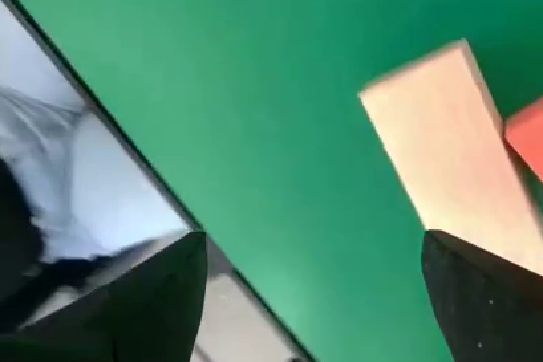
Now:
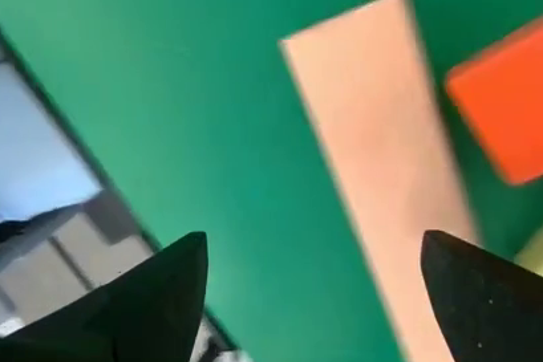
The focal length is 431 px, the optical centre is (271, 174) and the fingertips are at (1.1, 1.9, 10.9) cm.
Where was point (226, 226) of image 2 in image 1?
[308, 261]
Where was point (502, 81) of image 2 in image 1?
out of view
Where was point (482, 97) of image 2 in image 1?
out of view
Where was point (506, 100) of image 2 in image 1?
out of view
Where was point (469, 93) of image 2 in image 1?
[526, 141]
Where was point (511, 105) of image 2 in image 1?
out of view
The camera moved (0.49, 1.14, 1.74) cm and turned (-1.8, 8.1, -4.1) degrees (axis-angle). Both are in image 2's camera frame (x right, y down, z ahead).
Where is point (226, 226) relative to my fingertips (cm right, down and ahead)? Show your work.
Match in image 1: (308, 261)
Lens distortion: small
With the camera's turn undone = (308, 261) rotated by (1.8, -8.1, 4.1) degrees = (241, 247)
Parallax in y = 247 - 226 = 21 px
Pixels from centre = 247 - 174 = 73 px
Depth = (focal length * move down - pixels from centre * move ahead) / parallax = (431 * 1.14 - 73 * 1.74) / 21 = (491.34 - 127.02) / 21 = 364.32 / 21 = 17.3 cm
Right of the camera = (x - centre x) * depth / focal length = (226 - 271) * 17.3 / 431 = -1.8 cm
Down from the camera = (y - centre y) * depth / focal length = (226 - 174) * 17.3 / 431 = 2.1 cm
Offset = (right, down, depth) - fingertips = (-1.8, 2.1, 17.3) - (1.1, 1.9, 10.9) = (-2.9, 0.2, 6.4) cm
Between the fingers? no
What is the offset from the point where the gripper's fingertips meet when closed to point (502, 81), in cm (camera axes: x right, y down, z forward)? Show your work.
Match in image 1: out of view, so can't triangulate
Depth ~ 9.5 cm
Right of the camera = (x - centre x) * depth / focal length = (502 - 271) * 9.5 / 431 = 5.1 cm
Down from the camera = (y - centre y) * depth / focal length = (81 - 174) * 9.5 / 431 = -2.0 cm
Offset = (right, down, depth) - fingertips = (5.1, -2.0, 9.5) - (1.1, 1.9, 10.9) = (4.0, -3.9, -1.4) cm
Between the fingers? no
